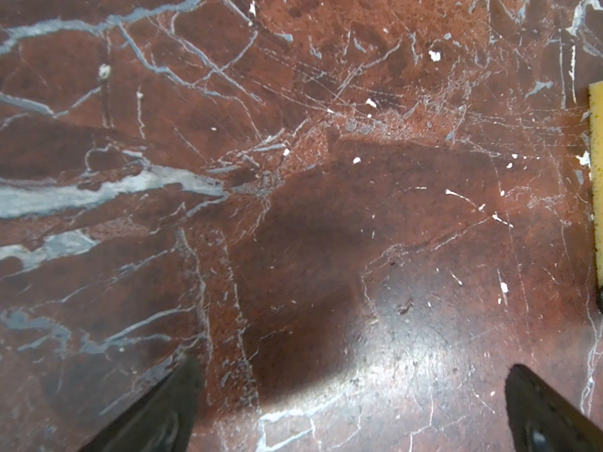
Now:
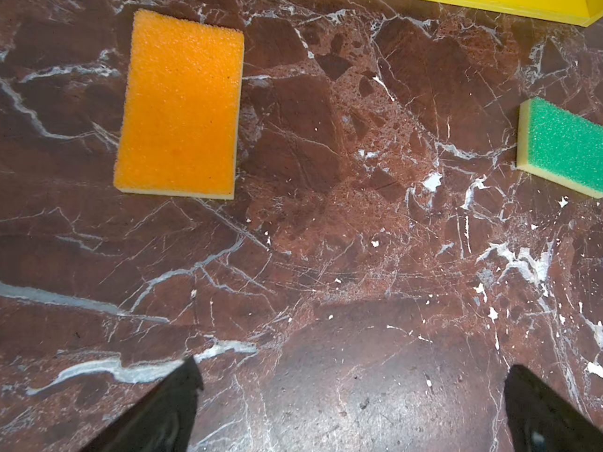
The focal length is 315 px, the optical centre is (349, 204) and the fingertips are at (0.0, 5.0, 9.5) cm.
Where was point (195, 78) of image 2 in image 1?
out of view
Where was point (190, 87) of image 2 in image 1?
out of view
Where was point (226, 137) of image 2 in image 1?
out of view
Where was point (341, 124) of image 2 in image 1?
out of view
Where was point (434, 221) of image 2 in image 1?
[528, 42]
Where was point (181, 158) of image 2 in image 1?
out of view
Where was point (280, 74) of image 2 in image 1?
out of view
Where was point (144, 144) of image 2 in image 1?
out of view
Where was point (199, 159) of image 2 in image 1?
out of view
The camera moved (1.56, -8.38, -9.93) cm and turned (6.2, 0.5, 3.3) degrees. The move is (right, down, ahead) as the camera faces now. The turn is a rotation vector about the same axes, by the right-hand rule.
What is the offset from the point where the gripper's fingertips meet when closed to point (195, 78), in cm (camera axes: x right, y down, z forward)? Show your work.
Same point in image 1: out of view, so can't triangulate
Depth by eye: about 21.8 cm
Right of the camera: about -10.7 cm
Down from the camera: about -8.2 cm
Offset = (right, down, depth) - fingertips = (-10.7, -8.2, 21.8) - (0.0, 5.0, 9.5) = (-10.7, -13.2, 12.3) cm
Between the fingers? no
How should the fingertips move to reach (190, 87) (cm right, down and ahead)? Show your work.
Same point in image 1: out of view, so can't triangulate
Depth by eye: about 21.6 cm
Right of the camera: about -10.9 cm
Down from the camera: about -7.5 cm
Offset = (right, down, depth) - fingertips = (-10.9, -7.5, 21.6) - (0.0, 5.0, 9.5) = (-10.9, -12.5, 12.1) cm
Between the fingers? no
